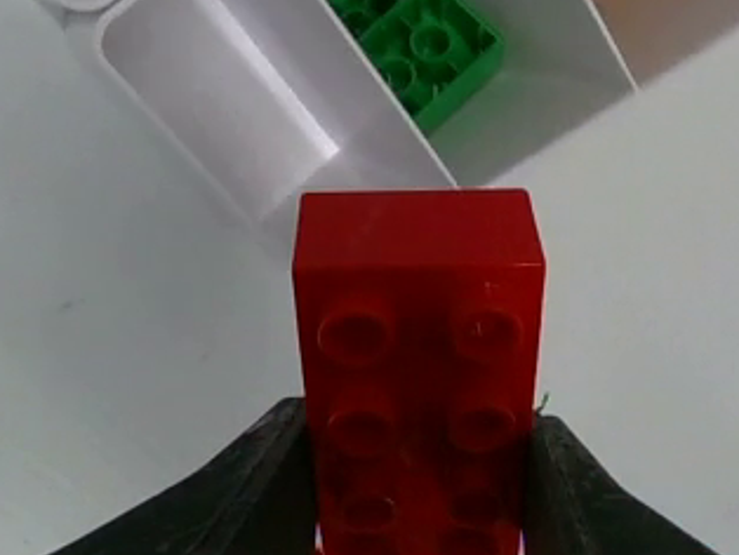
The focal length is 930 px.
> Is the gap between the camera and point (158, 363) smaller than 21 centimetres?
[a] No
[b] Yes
a
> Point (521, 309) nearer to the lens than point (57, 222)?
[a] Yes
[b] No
a
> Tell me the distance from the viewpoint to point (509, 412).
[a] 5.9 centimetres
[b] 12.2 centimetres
b
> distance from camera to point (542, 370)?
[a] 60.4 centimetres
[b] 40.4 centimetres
b
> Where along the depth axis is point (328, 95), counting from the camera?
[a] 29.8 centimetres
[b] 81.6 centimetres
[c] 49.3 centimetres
a
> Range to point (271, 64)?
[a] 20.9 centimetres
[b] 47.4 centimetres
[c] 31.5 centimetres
c
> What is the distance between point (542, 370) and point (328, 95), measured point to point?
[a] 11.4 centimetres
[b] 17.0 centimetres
b
